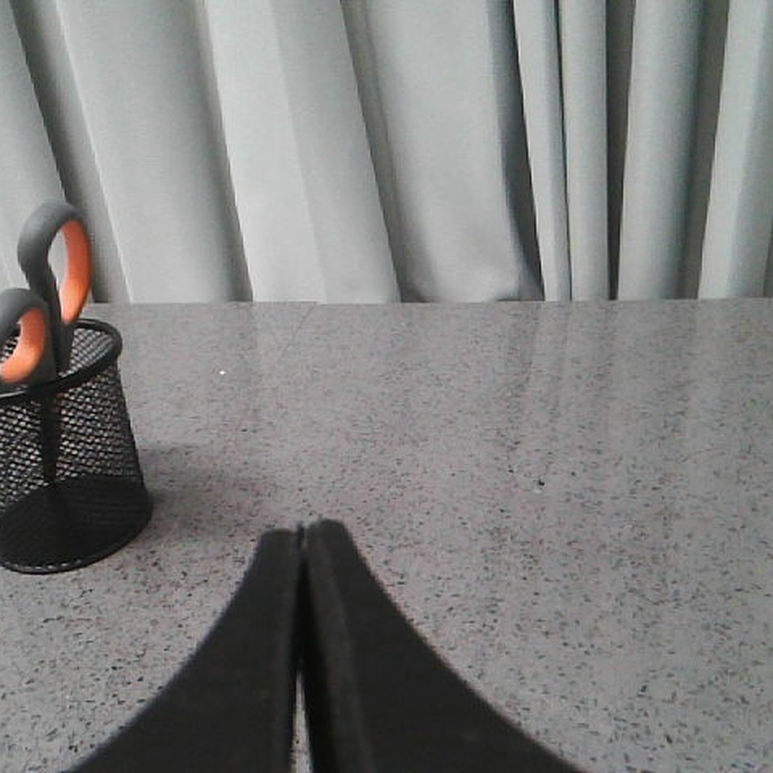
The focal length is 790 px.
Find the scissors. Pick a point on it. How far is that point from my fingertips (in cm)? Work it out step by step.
Where the fingertips would meet: at (311, 583), depth ≈ 11.7 cm
Scissors: at (45, 310), depth ≈ 30.1 cm
Forward = object depth - fingertip depth = 30.1 - 11.7 = 18.4 cm
Right of the fingertips ≈ -10.0 cm
Down from the fingertips ≈ -5.5 cm
Distance = √(forward² + right² + down²) = √(18.4² + (-10.0)² + (-5.5)²) = 21.7 cm
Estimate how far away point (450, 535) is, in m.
0.37
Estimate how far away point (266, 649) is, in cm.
8.0
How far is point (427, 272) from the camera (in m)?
0.68
